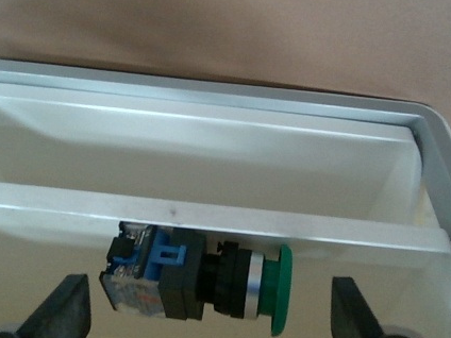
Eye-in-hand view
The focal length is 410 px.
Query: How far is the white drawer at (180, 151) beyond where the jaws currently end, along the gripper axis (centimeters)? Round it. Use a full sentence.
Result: Along where the gripper points, the separation between its tips and the white drawer is 9 cm.
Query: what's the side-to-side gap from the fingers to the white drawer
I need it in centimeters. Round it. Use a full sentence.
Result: The TCP must translate sideways to align with the white drawer, by 2 cm left.
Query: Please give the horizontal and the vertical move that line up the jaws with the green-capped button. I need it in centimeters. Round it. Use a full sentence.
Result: You point straight at the green-capped button after moving 1 cm left and 1 cm up.
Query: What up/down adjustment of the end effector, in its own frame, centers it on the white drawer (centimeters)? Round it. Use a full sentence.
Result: To line the gripper up with the white drawer in its own frame, it must move 5 cm up.
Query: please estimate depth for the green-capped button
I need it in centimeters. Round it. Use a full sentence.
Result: The camera is separated from the green-capped button by 17 cm.
